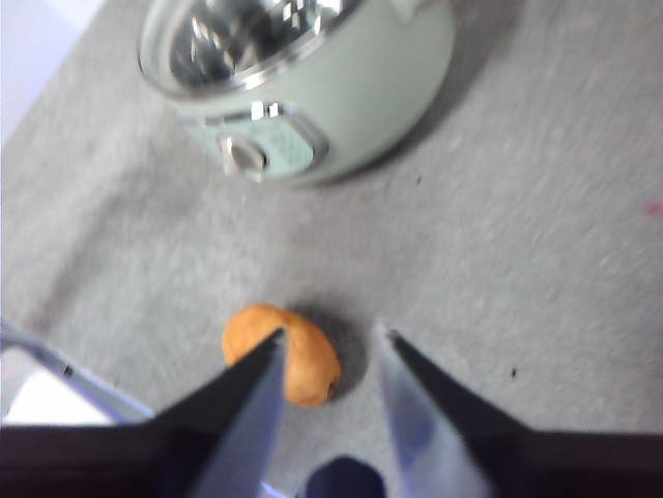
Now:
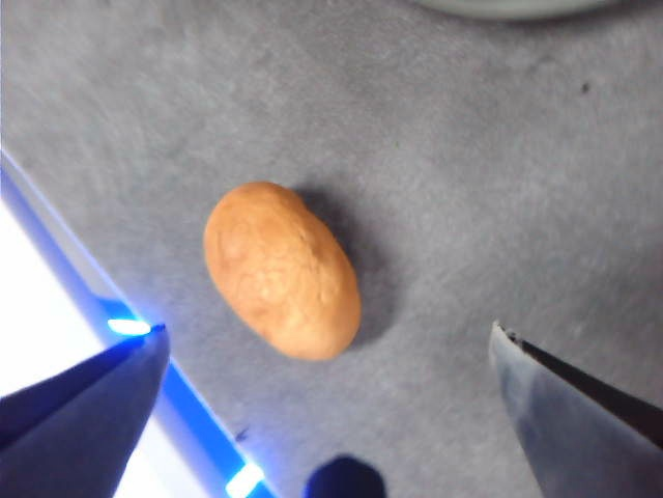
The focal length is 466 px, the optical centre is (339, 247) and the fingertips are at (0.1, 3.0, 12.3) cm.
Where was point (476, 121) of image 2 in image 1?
[369, 224]
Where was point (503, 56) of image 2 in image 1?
[370, 186]
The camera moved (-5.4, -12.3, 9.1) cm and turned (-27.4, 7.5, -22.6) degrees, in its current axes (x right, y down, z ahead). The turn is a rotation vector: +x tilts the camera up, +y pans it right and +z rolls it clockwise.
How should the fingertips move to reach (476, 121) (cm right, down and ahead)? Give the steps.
Same point in image 1: (369, 224)
Lens distortion: small
Corrected for the turn = (369, 224) rotated by (27.4, -7.5, 22.6) degrees = (364, -14)
Shift in y = -14 - 121 = -135 px
Pixels from centre = -14 - 247 = -261 px
Depth = (focal length · move down - pixels from centre · move ahead) / shift = (466 · (-12.3) - (-261) · 9.1) / (-135) = (-5731.8 - (-2375.1)) / (-135) = -3356.7 / (-135) = 24.9 cm
Right of the camera = (x - centre x) · depth / focal length = (476 - 339) · 24.9 / 466 = 7.3 cm
Down from the camera = (y - centre y) · depth / focal length = (121 - 247) · 24.9 / 466 = -6.7 cm
From the fingertips = (right, down, depth) - fingertips = (7.3, -6.7, 24.9) - (0.1, 3.0, 12.3) = (7.2, -9.7, 12.6) cm
Between the fingers? no
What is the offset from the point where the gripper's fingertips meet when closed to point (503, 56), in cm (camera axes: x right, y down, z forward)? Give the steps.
Same point in image 1: (370, 186)
Lens distortion: small
Corrected for the turn = (370, 186) rotated by (27.4, -7.5, 22.6) degrees = (385, -61)
Shift in x = 385 - 503 = -118 px
Pixels from centre = 385 - 339 = 46 px
Depth = (focal length · move right - pixels from centre · move ahead) / shift = (466 · (-5.4) - 46 · 9.1) / (-118) = (-2516.4 - 418.6) / (-118) = -2935 / (-118) = 24.9 cm
Right of the camera = (x - centre x) · depth / focal length = (503 - 339) · 24.9 / 466 = 8.8 cm
Down from the camera = (y - centre y) · depth / focal length = (56 - 247) · 24.9 / 466 = -10.2 cm
From the fingertips = (right, down, depth) - fingertips = (8.8, -10.2, 24.9) - (0.1, 3.0, 12.3) = (8.7, -13.2, 12.6) cm
Between the fingers? no
